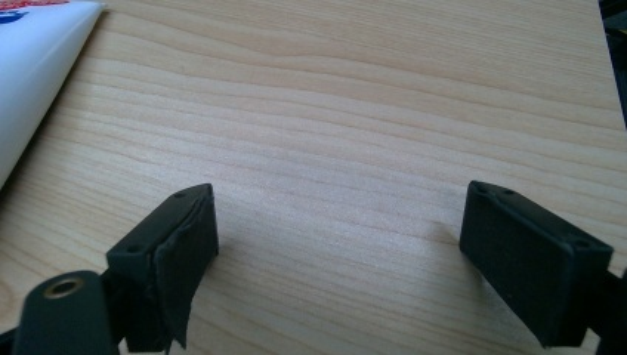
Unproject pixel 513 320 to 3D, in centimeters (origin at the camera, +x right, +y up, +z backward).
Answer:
(6.0, -4.3, -9.5)

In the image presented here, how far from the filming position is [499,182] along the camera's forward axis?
4.60 inches

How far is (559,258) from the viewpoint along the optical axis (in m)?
0.06

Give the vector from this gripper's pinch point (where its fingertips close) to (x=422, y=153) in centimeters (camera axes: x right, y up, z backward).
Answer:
(3.3, 1.6, -1.0)

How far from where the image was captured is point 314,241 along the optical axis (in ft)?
0.35

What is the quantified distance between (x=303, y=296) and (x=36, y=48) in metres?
0.14

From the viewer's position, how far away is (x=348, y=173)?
0.389 ft

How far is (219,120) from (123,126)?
3.8 cm

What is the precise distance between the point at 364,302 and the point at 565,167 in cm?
9.1

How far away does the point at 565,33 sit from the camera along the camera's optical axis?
6.08 inches

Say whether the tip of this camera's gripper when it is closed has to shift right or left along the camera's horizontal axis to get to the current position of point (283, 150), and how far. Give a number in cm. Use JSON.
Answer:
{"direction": "left", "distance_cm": 2.0}

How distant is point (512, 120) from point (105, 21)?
194mm

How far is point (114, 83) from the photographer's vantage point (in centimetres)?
13.9

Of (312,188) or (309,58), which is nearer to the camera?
(312,188)

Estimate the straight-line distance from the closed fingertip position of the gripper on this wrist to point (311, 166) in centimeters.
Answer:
1.6

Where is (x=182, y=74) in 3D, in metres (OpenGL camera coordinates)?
(-0.058, 0.045, -0.141)

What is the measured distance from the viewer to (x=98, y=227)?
109mm

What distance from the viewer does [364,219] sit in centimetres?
11.0

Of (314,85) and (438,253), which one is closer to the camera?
(438,253)

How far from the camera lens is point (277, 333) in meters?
0.09

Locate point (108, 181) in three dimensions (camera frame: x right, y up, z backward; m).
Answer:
(-0.075, -0.001, -0.117)

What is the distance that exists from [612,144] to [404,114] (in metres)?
0.08

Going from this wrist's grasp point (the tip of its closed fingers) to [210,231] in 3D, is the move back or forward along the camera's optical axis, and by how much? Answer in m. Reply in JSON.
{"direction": "back", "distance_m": 0.027}
